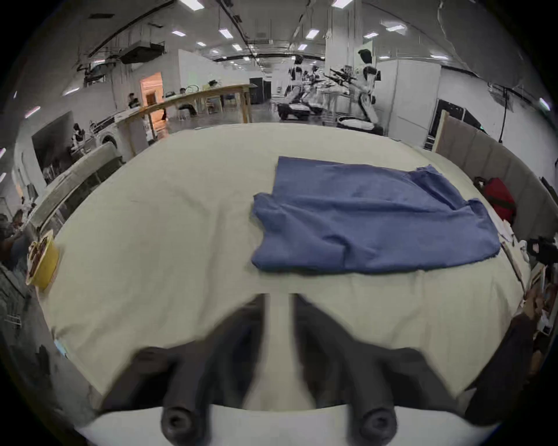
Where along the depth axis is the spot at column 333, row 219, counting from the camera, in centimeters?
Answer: 25.4 centimeters, roughly.
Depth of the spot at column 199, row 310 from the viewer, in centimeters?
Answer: It's roughly 15.5 centimeters from the lens.
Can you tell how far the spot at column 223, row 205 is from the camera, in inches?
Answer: I'd estimate 11.2 inches.
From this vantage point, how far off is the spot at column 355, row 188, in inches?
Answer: About 12.6 inches from the camera.
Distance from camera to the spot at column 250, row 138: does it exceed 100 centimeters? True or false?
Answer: False.
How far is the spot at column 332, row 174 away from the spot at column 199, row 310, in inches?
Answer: My estimate is 14.3 inches.
